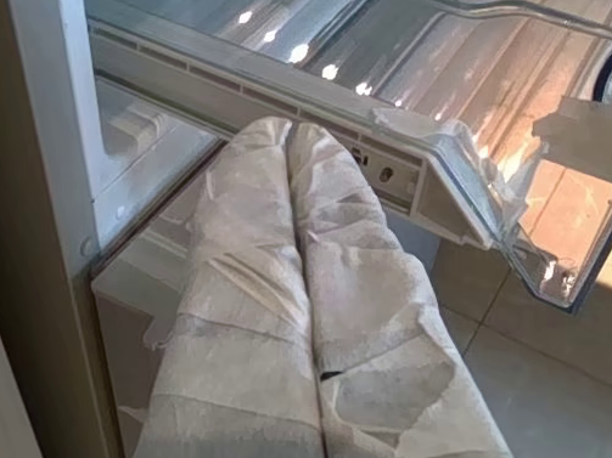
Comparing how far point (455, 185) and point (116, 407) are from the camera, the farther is point (116, 407).
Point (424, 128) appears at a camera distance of 34.4cm.
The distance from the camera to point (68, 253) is 39.9cm.
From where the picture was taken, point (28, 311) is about 44.0cm away.
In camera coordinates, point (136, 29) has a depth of 39.5cm.
